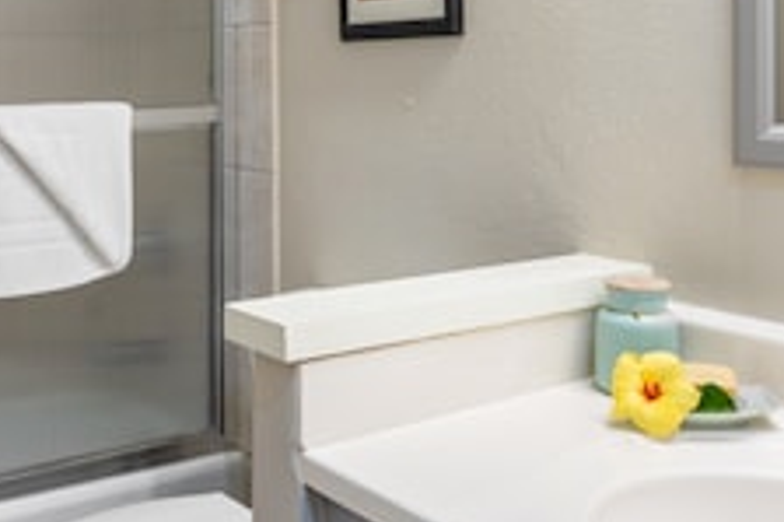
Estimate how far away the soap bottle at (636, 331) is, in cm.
128.7
